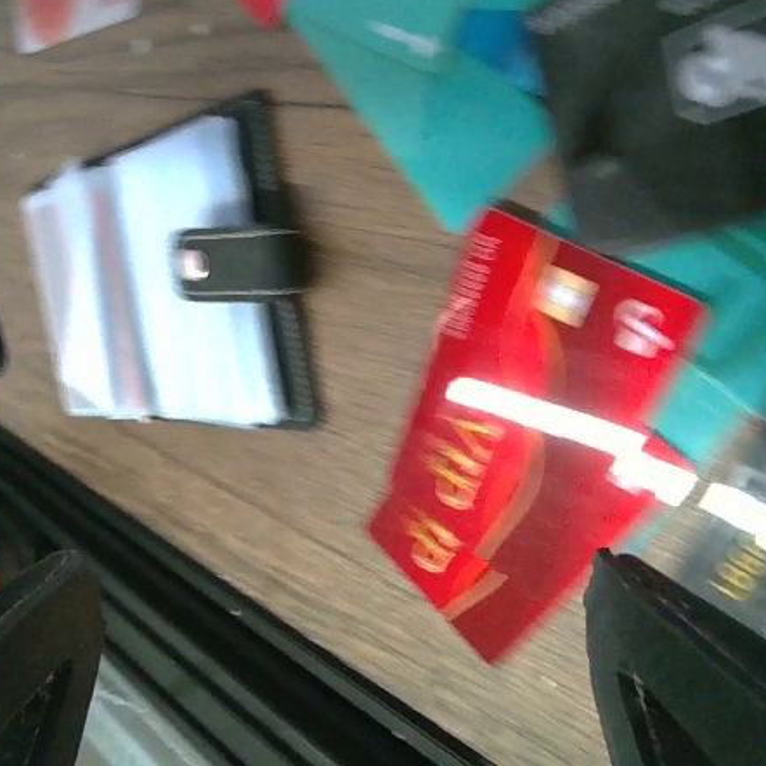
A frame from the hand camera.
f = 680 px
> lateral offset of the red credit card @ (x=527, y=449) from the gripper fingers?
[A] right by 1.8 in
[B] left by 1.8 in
[A]
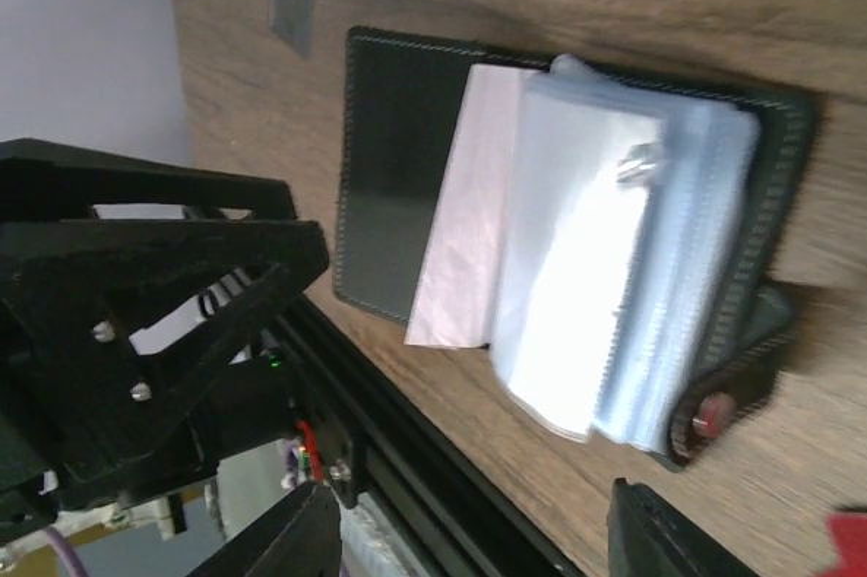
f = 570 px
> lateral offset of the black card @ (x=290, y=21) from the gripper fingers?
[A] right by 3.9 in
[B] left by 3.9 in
[B]
